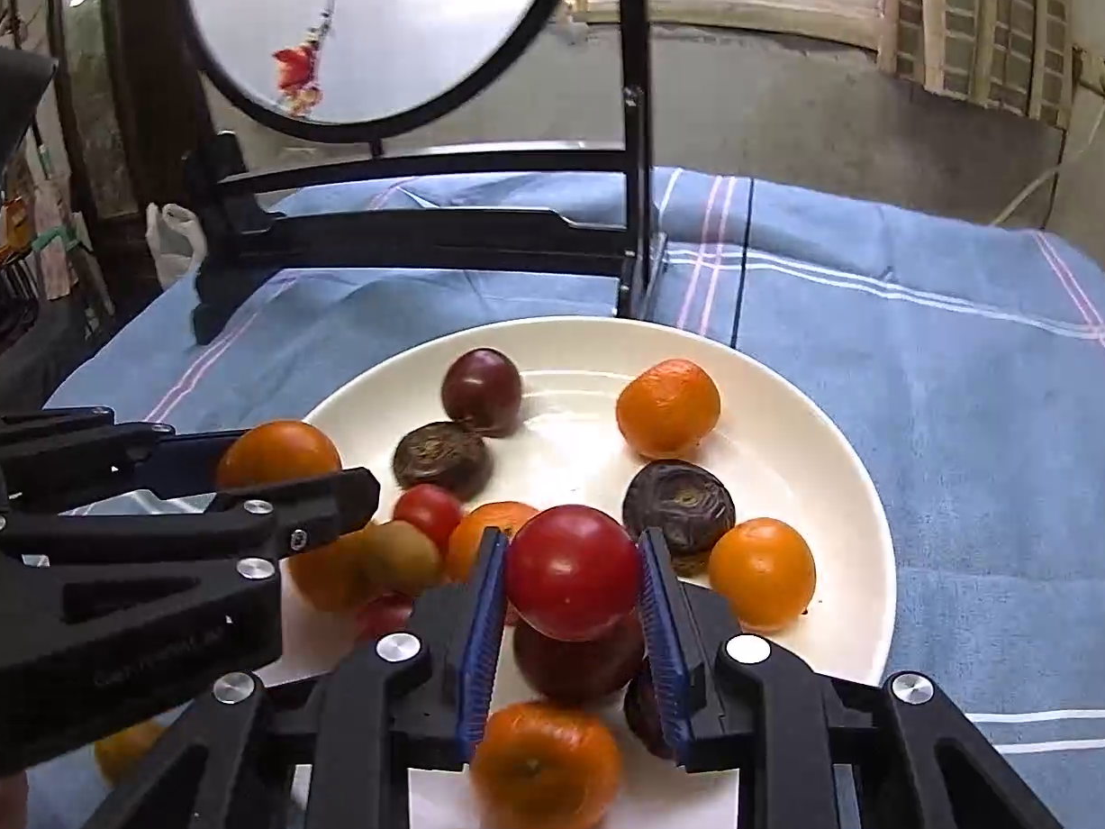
In a 1x2 grid whose cells are indexed by increasing x, which cell contains the white oval plate seen at column 777, row 450, column 0 or column 1?
column 1
For the red fruit seen at column 587, row 670 and the orange seen at column 667, row 410 to be equally far from the camera by moving only the orange seen at column 667, row 410, should the orange seen at column 667, row 410 go away from the camera or toward the camera?
toward the camera
With a gradient filter shading the upper part of the frame, which of the orange seen at column 667, row 410 or the red tomato seen at column 572, row 564 receives heavier shading?
the orange
